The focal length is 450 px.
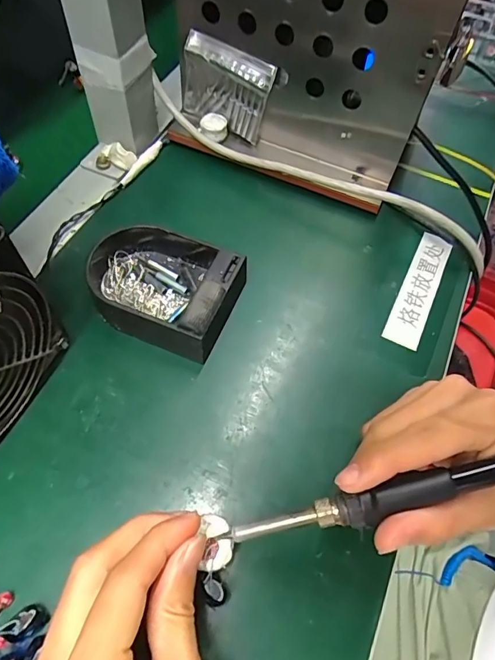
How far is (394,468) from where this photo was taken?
212mm

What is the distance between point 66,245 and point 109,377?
121 mm

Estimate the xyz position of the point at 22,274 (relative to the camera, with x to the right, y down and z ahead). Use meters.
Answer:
(-0.117, -0.029, 0.235)

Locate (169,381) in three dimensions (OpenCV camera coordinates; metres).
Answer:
(-0.052, 0.034, 0.301)

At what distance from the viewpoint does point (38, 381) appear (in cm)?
28.5

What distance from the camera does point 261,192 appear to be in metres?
0.412

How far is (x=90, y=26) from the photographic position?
31.7cm

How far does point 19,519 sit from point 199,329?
14.8 cm

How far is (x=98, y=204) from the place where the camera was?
14.67 inches

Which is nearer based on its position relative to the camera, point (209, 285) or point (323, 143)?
point (209, 285)

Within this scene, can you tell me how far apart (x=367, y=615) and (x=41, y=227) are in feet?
1.132

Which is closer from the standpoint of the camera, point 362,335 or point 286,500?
point 286,500

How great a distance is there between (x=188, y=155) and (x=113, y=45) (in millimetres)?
110

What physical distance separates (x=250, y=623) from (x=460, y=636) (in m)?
0.272

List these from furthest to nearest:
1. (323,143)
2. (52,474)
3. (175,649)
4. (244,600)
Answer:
(323,143) → (52,474) → (244,600) → (175,649)

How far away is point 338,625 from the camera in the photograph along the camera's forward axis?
236 mm

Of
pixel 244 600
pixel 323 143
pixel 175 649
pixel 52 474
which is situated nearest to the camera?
pixel 175 649

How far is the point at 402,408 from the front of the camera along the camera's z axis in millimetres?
243

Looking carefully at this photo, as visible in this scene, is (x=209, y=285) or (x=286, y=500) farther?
(x=209, y=285)

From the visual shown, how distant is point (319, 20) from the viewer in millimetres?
314

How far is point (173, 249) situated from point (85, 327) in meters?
0.089

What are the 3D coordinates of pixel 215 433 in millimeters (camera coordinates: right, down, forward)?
(-20, 65, 284)

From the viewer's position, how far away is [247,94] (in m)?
0.374
